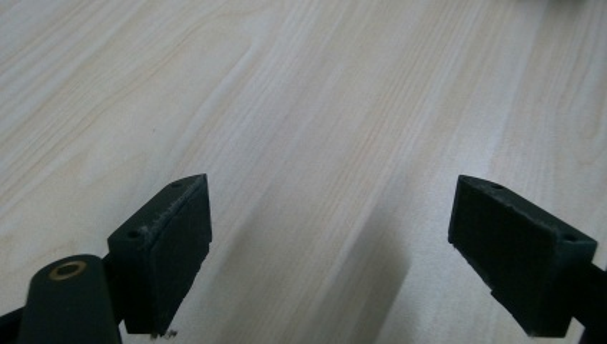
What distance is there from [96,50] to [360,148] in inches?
5.21

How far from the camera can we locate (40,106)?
0.135 meters

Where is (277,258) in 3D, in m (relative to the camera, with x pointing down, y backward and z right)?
(0.033, -0.119, -0.010)

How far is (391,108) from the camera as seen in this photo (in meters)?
0.144

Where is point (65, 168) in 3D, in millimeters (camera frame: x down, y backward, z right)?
(-2, -126, -98)

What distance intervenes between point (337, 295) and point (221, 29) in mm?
134

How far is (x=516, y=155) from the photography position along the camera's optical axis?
0.138 metres

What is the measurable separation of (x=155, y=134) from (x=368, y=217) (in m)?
0.097

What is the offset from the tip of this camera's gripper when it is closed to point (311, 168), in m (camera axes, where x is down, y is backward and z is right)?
(-0.009, -0.018, -0.006)

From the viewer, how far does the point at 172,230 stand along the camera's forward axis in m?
0.071

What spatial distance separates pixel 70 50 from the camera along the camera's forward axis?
5.75 inches

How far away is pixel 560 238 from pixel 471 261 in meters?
0.028

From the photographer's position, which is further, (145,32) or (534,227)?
(145,32)

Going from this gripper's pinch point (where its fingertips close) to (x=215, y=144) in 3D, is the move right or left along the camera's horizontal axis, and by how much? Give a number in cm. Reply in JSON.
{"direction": "left", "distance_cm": 4.7}

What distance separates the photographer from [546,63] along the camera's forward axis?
15.7 cm

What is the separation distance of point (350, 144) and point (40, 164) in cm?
12.9

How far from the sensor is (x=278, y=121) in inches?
5.45

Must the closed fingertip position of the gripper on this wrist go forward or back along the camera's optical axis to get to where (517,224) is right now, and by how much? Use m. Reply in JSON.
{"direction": "back", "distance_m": 0.042}

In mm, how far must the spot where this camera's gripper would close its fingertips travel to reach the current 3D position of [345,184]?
19

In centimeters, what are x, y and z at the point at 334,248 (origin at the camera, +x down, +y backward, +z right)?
(3.0, -12.1, 1.2)

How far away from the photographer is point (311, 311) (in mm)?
113

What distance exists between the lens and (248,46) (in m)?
0.151

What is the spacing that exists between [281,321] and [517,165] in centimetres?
12.0

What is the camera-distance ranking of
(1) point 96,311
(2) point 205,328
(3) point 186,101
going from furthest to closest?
(3) point 186,101 → (2) point 205,328 → (1) point 96,311

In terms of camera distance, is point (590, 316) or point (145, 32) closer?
point (590, 316)

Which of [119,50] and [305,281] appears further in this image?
[119,50]

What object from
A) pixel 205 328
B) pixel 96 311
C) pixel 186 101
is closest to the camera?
pixel 96 311
